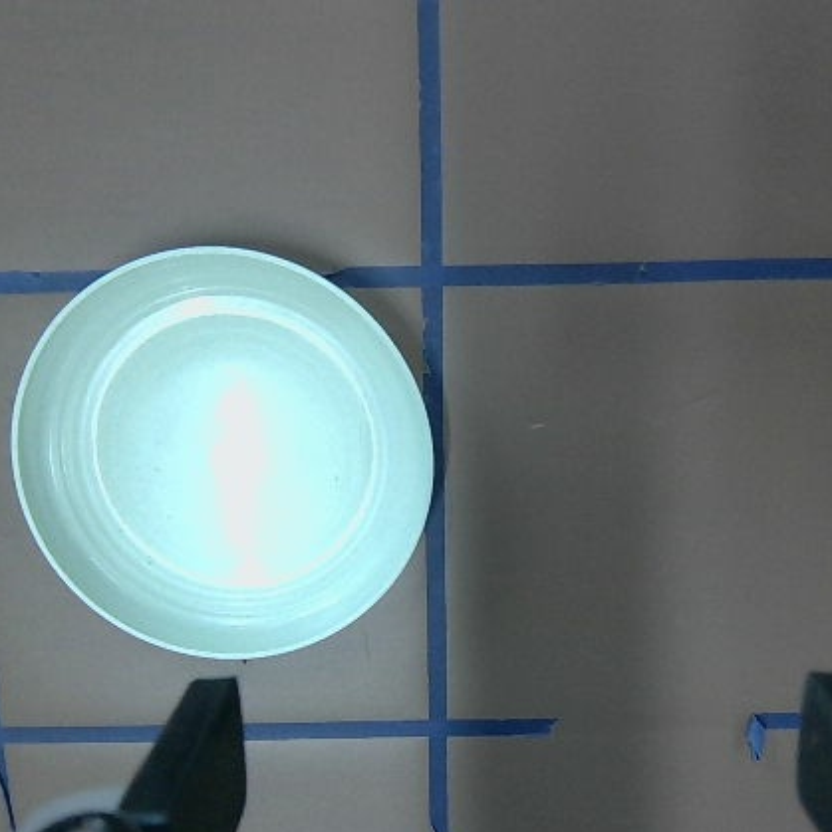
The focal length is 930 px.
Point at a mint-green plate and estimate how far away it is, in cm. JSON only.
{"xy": [223, 451], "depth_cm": 45.5}
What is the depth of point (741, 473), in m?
0.466
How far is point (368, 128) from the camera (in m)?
0.425
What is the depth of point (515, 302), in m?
0.444
